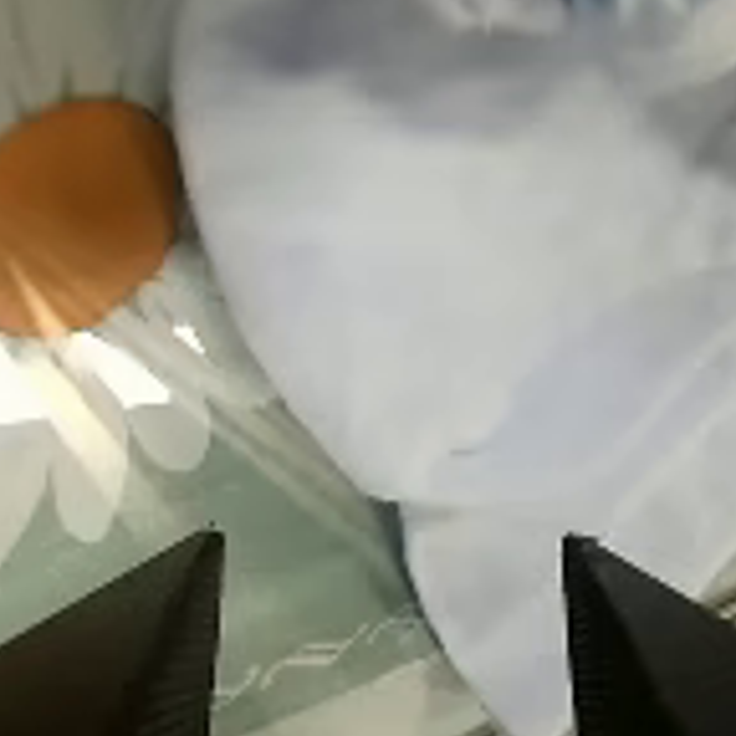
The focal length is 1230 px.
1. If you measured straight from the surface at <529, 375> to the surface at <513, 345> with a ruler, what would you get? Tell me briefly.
Best guess: 0.014 m.
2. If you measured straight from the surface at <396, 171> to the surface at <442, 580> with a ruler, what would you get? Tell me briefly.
Best guess: 0.126 m.
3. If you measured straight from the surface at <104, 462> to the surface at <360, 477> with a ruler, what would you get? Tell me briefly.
Best guess: 0.067 m.
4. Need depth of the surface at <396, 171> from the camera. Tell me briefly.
About 0.231 m.
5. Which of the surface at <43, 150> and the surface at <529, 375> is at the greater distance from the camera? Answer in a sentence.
The surface at <529, 375> is further away.
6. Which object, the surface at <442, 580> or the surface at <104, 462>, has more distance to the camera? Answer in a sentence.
My answer is the surface at <442, 580>.
